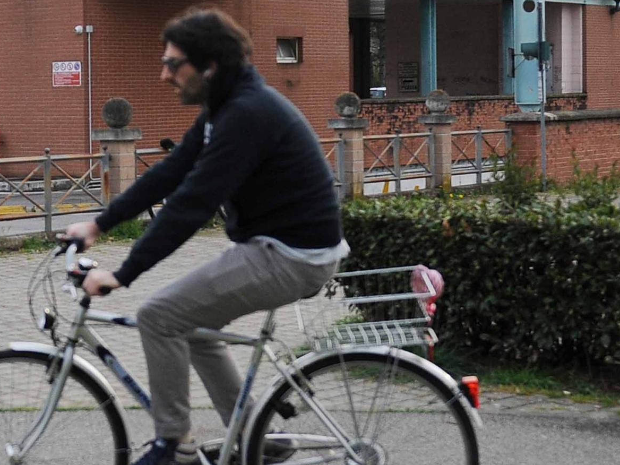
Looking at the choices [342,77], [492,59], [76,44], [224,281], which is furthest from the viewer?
[492,59]

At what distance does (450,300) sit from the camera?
27.0ft

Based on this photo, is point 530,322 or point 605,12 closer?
point 530,322

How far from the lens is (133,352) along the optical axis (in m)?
5.92

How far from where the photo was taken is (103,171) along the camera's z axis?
17.1 m

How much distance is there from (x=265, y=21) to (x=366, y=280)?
1909 cm

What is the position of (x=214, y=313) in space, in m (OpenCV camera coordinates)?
(-0.29, 0.25, 4.72)

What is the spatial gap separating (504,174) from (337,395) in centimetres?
459

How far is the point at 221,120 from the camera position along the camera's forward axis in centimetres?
460

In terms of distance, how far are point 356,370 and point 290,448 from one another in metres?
0.33

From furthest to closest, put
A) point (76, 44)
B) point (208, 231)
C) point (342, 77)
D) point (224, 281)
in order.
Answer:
point (342, 77), point (76, 44), point (208, 231), point (224, 281)

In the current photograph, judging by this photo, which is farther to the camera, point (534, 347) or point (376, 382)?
point (534, 347)

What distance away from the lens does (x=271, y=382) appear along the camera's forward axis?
4.89 metres

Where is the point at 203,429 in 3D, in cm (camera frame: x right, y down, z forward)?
(-36, 66, 511)

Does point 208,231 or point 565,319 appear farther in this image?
point 208,231

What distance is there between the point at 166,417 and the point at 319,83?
955 inches

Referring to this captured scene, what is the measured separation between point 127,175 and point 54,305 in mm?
12442

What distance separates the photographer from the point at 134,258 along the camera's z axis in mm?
4536

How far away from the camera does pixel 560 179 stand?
22.2m

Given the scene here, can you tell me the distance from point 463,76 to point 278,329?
3714 cm

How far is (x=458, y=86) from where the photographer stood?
4168cm

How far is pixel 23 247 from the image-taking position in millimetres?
15192

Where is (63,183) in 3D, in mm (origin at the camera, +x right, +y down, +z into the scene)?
(-2754, -542, 16926)
